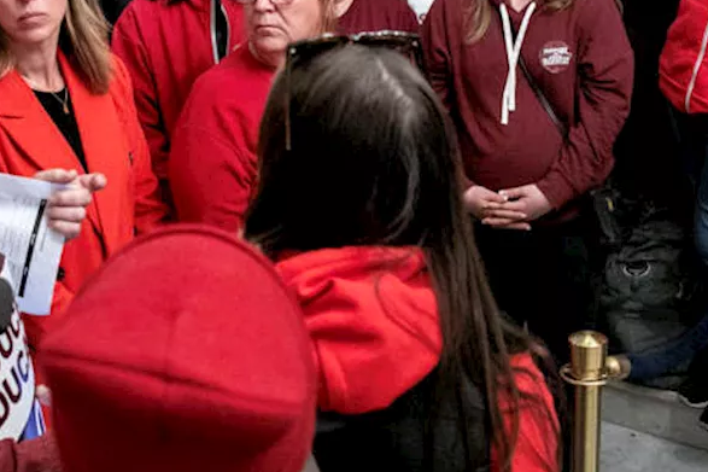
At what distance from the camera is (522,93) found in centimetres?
335

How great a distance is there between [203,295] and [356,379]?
381mm

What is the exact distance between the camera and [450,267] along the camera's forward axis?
4.29 feet

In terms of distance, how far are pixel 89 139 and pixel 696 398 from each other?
8.07 ft

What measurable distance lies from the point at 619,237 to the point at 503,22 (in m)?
1.14

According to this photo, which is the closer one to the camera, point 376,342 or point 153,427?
point 153,427

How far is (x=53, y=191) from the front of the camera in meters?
2.10

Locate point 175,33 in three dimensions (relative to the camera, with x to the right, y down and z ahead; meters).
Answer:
(-0.56, -0.64, 3.29)

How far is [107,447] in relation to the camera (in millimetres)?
848

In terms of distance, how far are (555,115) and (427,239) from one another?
2185mm

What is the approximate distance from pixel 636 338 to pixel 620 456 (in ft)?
1.67

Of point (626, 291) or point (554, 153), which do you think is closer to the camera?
point (554, 153)

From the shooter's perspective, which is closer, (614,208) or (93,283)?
(93,283)

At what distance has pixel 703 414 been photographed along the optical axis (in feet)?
12.6

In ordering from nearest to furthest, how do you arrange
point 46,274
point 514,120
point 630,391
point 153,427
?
point 153,427 < point 46,274 < point 514,120 < point 630,391

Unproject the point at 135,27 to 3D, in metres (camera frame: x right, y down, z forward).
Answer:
(-0.69, -0.66, 3.30)

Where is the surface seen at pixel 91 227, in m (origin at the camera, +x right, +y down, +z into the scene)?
(-0.63, -0.02, 2.52)

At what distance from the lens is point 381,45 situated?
1408mm

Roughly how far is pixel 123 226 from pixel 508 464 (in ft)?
5.18

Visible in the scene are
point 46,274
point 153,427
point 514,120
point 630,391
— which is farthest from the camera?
point 630,391

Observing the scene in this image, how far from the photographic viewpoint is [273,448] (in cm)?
87

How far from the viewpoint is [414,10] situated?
3916 millimetres

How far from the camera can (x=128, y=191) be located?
267cm
